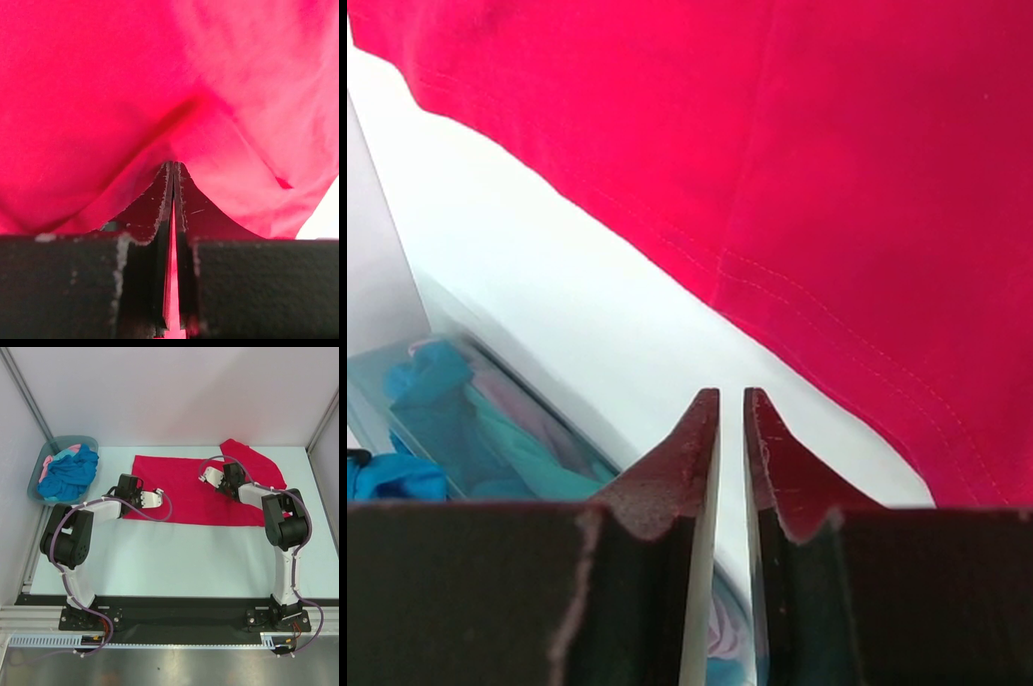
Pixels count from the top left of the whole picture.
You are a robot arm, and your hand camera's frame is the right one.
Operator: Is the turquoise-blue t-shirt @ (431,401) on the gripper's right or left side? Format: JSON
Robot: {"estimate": "left"}
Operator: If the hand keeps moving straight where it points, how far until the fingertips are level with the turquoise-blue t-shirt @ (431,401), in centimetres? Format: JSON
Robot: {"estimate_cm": 10.2}
